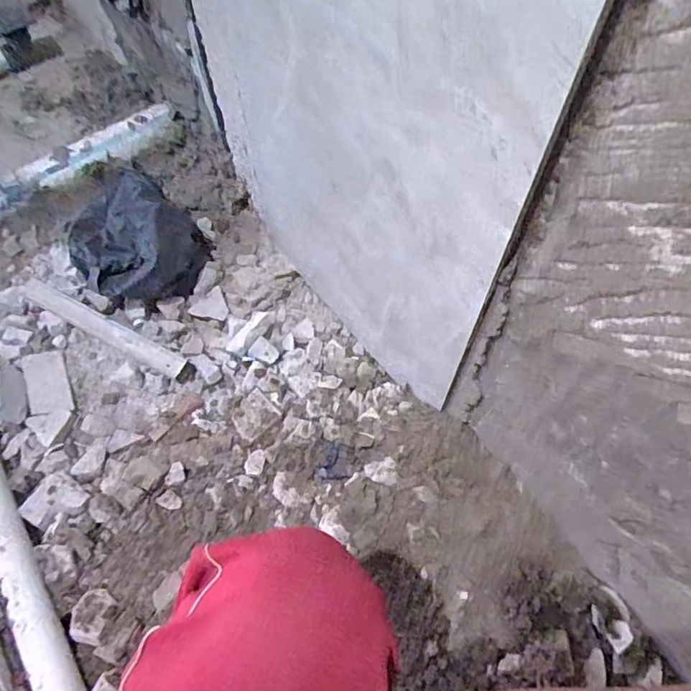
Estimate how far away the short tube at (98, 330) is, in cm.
83.0
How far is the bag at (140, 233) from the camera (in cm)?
89.0
